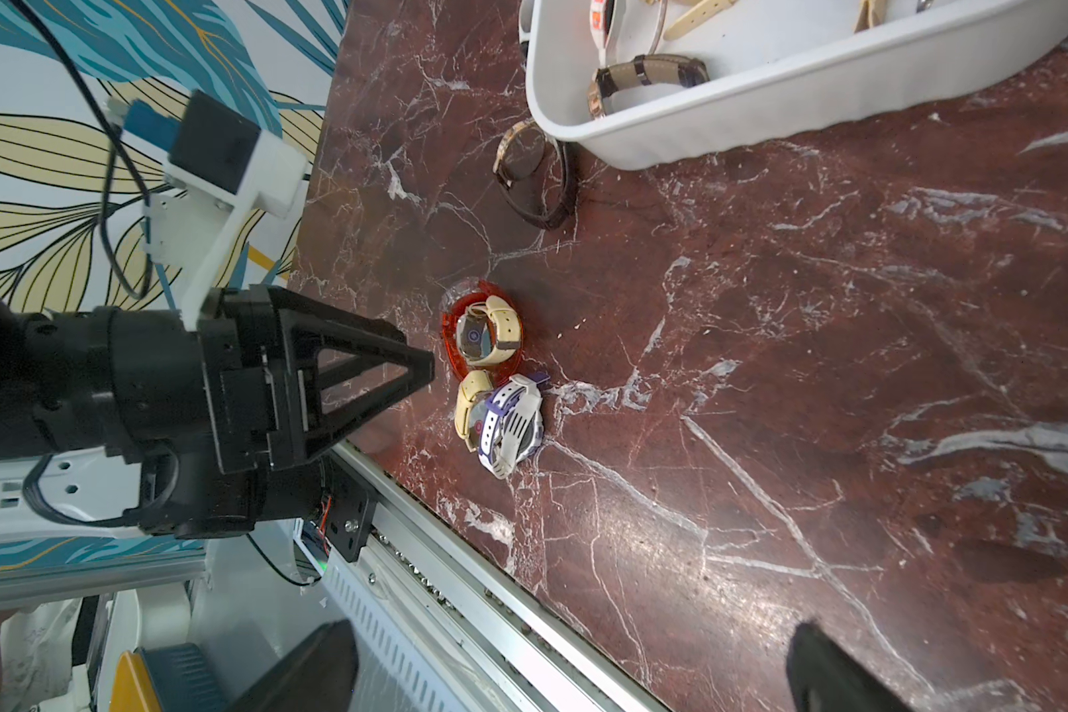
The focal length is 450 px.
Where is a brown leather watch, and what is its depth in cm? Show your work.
Position in the image: (673, 70)
Edge pixels: (588, 97), (699, 60)
Span in pixels = sqrt((699 - 588)^2 + (97 - 60)^2) = 117 px
Actual span ≈ 6.2 cm
Depth = focal length * actual span / span in pixels = 450 * 6.2 / 117 = 23.8 cm
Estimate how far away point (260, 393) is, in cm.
19.8
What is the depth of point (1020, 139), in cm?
17.6
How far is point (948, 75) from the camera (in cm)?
17.2
